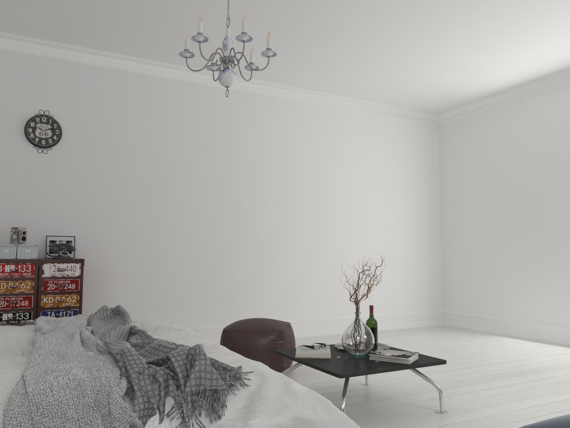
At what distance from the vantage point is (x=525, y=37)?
15.3ft

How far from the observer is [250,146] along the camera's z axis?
5.80 metres

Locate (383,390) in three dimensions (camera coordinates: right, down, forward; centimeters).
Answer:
(71, 127, 355)

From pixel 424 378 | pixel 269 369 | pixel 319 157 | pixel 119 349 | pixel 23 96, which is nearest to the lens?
pixel 119 349

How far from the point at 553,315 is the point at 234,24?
4.64m

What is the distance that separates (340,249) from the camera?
629 cm

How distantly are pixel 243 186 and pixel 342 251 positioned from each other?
1.56m

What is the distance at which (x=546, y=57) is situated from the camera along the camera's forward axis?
16.8 feet

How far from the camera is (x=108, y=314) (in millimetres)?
3125

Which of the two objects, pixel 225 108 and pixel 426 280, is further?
pixel 426 280

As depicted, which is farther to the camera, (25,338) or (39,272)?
(39,272)

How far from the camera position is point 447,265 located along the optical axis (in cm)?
698

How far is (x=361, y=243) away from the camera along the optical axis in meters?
6.45

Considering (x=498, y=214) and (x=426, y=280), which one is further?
(x=426, y=280)

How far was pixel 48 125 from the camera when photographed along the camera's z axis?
4.76 m

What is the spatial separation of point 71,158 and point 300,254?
2760 mm

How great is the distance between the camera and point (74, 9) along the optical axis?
415cm

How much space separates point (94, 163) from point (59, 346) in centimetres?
315

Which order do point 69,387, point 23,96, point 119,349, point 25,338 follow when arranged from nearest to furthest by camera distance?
point 69,387, point 119,349, point 25,338, point 23,96

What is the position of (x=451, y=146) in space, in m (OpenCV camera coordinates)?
(2.37, -0.96, 7.03)

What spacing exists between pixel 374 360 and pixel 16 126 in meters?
3.87

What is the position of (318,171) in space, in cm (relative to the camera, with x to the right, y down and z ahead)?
(42, -53, 622)

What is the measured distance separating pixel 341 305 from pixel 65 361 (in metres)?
4.66
